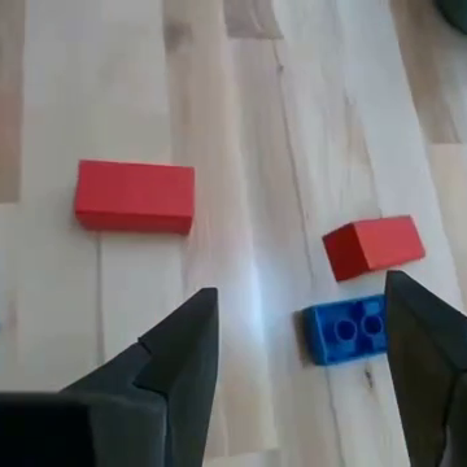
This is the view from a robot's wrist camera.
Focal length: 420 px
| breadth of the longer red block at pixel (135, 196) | 1.4 inches |
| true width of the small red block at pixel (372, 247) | 1.2 inches |
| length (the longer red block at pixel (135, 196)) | 2.3 inches |
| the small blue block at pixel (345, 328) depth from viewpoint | 9.0 inches |
